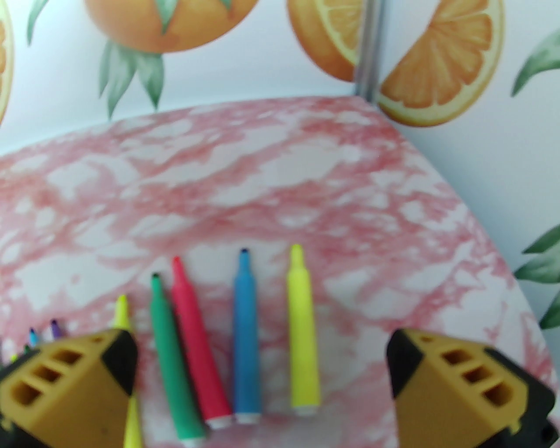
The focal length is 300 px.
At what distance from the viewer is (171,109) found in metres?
0.385

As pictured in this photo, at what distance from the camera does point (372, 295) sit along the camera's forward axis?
0.191 meters

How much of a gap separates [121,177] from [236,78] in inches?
9.49

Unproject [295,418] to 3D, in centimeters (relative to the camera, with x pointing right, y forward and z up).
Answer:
(1.9, 13.3, -11.7)

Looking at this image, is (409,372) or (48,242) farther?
(48,242)

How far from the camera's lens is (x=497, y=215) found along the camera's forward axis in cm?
24.0

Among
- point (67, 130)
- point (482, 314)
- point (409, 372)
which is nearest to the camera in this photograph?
point (409, 372)

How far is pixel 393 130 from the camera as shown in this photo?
1.178 feet

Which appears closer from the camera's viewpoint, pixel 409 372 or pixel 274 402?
pixel 409 372

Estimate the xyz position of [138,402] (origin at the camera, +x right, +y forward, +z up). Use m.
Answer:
(-0.074, 0.133, -0.114)

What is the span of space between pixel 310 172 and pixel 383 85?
0.268 meters

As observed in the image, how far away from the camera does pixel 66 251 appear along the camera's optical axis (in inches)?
8.24

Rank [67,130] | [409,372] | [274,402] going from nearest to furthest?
[409,372] < [274,402] < [67,130]

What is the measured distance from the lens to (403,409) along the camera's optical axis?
0.067 meters

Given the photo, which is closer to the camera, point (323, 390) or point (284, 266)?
point (323, 390)

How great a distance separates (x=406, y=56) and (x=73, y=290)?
0.491 meters

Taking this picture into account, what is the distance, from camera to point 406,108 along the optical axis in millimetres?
380

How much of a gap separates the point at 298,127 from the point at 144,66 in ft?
0.794

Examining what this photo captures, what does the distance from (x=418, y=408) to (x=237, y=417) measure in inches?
4.13

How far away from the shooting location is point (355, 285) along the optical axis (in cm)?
19.7

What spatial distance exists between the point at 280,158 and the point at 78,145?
269 mm

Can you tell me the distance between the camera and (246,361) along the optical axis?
146mm

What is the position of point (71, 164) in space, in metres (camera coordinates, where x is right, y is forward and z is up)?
(-0.233, 0.298, 0.058)
